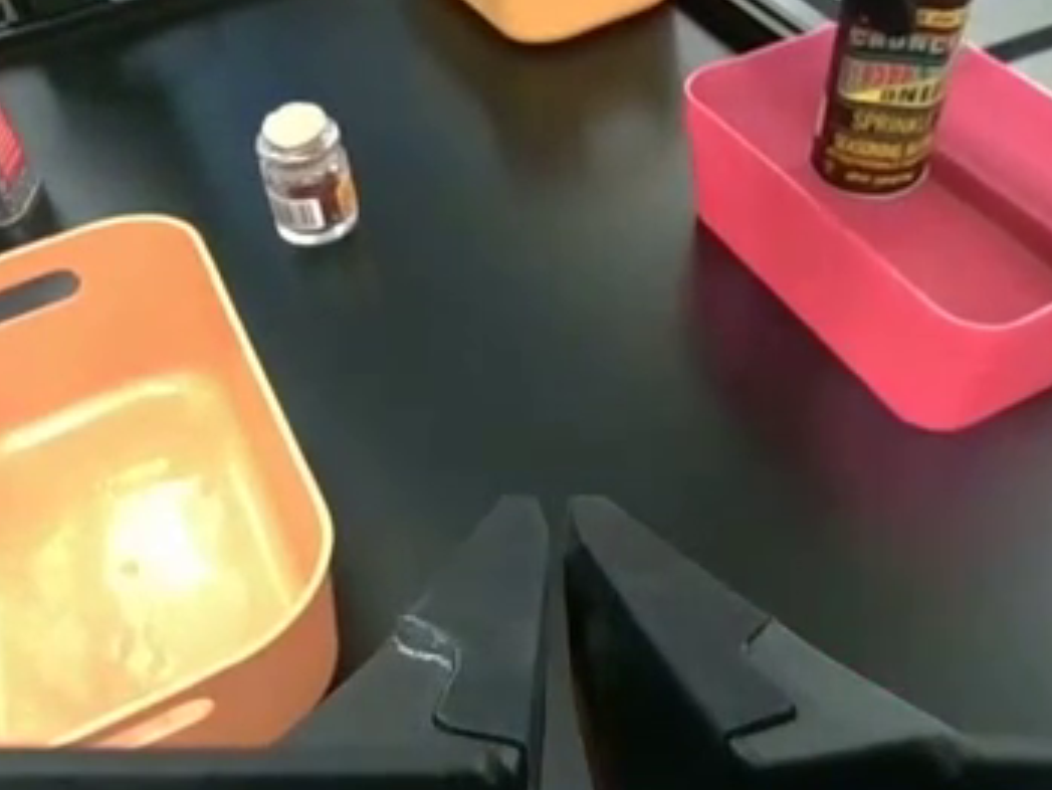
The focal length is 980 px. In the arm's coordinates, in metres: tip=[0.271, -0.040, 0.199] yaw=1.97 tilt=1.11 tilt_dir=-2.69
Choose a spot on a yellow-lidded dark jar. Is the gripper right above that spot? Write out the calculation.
Yellow-lidded dark jar: pixel (902, 52)
Spot straight below the gripper: below the image
Error right in the image: about 0.138 m
Error up in the image: about 0.277 m
Image right, in the arm's axes = (cos(yaw), sin(yaw)) = (cos(1.97), sin(1.97)) = (-0.389, 0.921)
Image up, in the arm's axes = (-sin(yaw), cos(yaw)) = (-0.921, -0.389)
Move = error right * image right + error up * image up = 0.138 * (-0.389, 0.921) + 0.277 * (-0.921, -0.389) = (-0.309, 0.019) m
New position = tip + move = (0.271, -0.040) + (-0.309, 0.019) = (-0.038, -0.021) m
Length of the move = sqrt((-0.309)^2 + 0.019^2) = 0.310 m
Lined up (within 0.02 m)? 0.310 >= 0.02, so no
